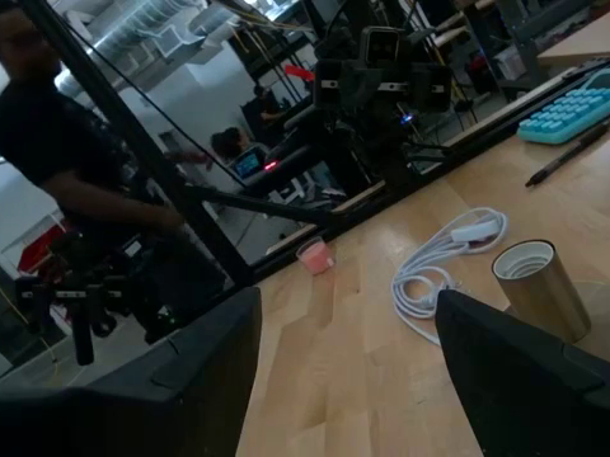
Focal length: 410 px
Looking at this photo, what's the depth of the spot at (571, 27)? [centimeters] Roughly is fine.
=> 239
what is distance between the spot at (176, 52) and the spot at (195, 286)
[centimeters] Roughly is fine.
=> 424
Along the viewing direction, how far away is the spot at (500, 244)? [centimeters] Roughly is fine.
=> 44
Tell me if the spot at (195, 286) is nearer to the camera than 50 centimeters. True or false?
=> false
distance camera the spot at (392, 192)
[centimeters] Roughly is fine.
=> 75
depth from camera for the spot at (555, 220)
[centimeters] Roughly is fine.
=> 42
